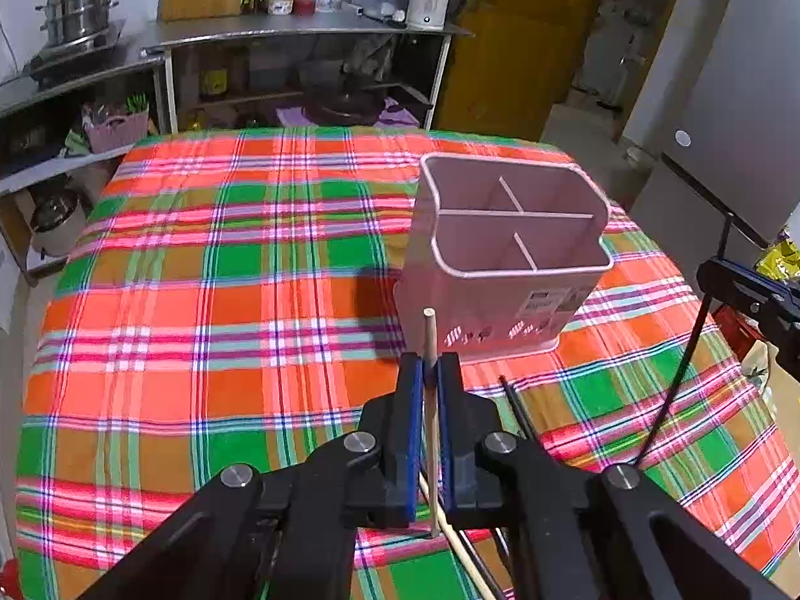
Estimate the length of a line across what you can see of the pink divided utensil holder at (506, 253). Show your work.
True size ~ 17.1 cm
Edge pixels: (495, 359), (513, 160)
Size in pixels = sqrt((513 - 495)**2 + (359 - 160)**2) = 200 px
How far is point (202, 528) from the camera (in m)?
0.051
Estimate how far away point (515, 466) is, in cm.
7.2
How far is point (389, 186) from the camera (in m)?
0.475
